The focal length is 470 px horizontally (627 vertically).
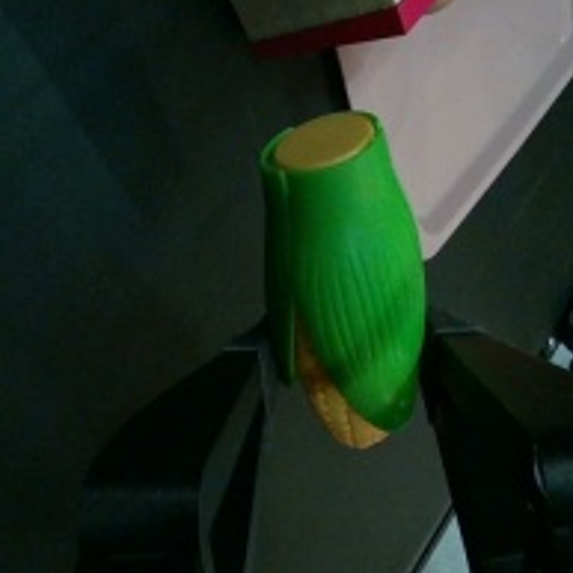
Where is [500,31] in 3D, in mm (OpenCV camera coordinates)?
(120, -108, 246)

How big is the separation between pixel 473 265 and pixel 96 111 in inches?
9.06

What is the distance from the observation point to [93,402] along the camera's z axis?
0.168 m

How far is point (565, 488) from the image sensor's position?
6.8cm

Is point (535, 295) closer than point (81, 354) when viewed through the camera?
No

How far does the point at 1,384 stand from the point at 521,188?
0.297 meters

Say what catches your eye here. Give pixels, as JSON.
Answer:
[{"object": "corn", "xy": [348, 274]}]

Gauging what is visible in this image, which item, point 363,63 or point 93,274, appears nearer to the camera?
point 93,274

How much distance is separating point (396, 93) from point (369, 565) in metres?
0.212

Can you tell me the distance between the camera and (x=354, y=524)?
27.4 centimetres

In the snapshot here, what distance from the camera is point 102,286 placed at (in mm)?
161

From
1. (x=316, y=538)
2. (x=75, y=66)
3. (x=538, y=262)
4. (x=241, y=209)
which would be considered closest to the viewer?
(x=75, y=66)

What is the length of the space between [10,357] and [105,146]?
0.187ft

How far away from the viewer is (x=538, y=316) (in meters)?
0.352

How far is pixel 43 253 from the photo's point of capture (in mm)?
150

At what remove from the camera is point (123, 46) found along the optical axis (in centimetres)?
14.8

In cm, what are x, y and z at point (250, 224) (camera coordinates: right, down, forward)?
(-1.4, -1.9, 18.6)

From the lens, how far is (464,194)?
251mm
